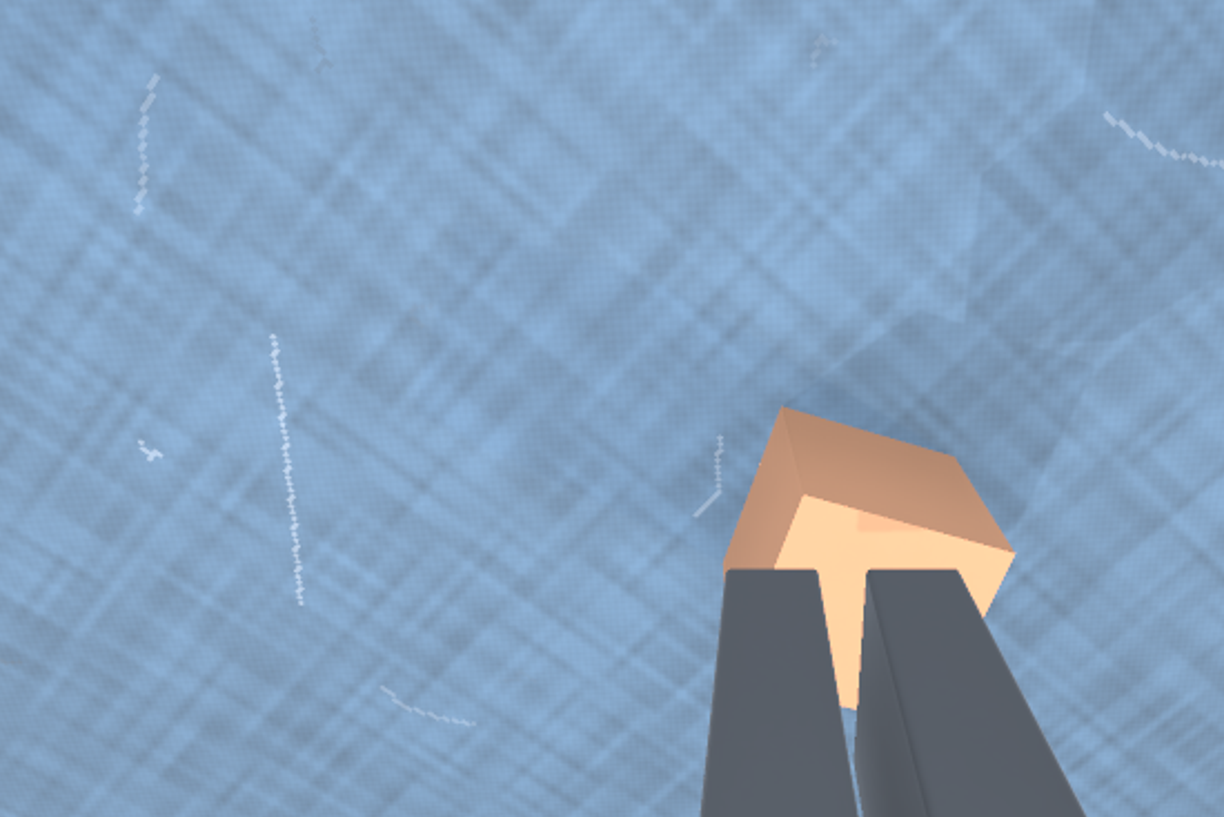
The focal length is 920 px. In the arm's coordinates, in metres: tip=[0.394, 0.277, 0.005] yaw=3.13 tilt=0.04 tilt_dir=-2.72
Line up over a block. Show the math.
Block: pixel (862, 522)
Spot straight below the gripper: (805, 539)
Offset right in the image ≈ 0.006 m
Offset up in the image ≈ 0.002 m
Image right, in the arm's axes = (cos(yaw), sin(yaw)) = (cos(3.13), sin(3.13)) = (-1.000, 0.012)
Image up, in the arm's axes = (-sin(yaw), cos(yaw)) = (-0.012, -1.000)
Move = offset right · image right + offset up · image up = 0.006 · (-1.000, 0.012) + 0.002 · (-0.012, -1.000) = (-0.006, -0.002) m
Goal = tip + move = (0.394, 0.277) + (-0.006, -0.002) = (0.388, 0.275) m
Distance to move = √((-0.006)² + (-0.002)²) = 0.006 m
Lined up before moving (within 0.02 m)? 0.006 < 0.02, so yes
